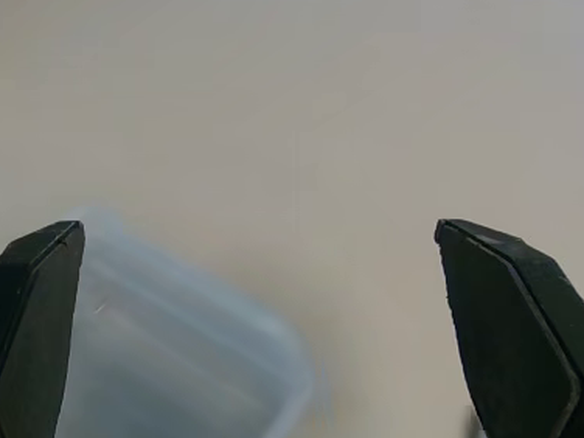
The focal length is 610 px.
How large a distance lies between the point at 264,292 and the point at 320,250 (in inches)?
1.33

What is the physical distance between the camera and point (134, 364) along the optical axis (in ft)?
0.784

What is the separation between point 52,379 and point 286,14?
1.146ft

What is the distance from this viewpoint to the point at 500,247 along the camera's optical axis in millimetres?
110

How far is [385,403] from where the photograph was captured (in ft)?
0.750

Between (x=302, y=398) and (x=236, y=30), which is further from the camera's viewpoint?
(x=236, y=30)

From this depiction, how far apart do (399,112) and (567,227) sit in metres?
0.102

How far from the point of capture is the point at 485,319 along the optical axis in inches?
4.34

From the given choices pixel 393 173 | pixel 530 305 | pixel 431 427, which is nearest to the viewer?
pixel 530 305

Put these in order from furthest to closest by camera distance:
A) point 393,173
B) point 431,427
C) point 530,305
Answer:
point 393,173, point 431,427, point 530,305

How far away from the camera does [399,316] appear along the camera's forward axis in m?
0.253

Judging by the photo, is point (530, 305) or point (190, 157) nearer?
point (530, 305)

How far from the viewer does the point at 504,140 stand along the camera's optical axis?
319mm

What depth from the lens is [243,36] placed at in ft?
1.284

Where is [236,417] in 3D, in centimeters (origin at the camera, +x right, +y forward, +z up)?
(-2.0, 22.3, -7.2)

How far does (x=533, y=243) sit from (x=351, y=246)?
0.252 feet

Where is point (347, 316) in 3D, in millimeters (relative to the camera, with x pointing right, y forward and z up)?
(22, 253, -39)

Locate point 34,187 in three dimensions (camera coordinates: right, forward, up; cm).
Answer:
(-13.4, 30.5, 1.7)

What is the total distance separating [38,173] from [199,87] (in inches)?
4.20

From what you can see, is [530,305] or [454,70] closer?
[530,305]

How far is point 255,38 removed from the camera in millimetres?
389

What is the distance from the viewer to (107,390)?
23.1 centimetres

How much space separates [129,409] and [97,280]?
0.064 metres
